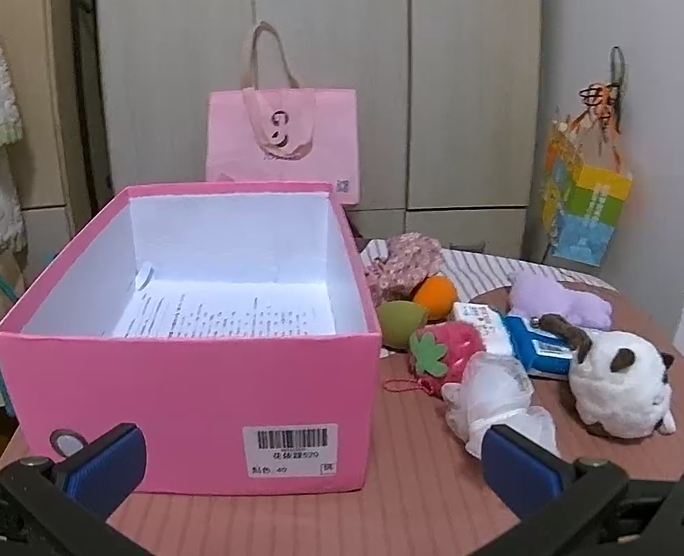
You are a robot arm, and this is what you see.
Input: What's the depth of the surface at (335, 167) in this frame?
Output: 1063 millimeters
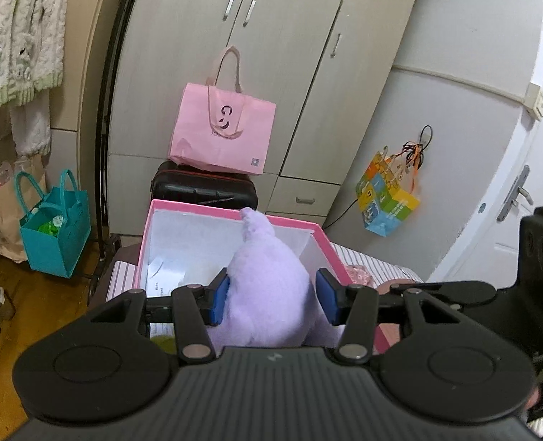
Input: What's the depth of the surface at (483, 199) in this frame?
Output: 600 millimeters
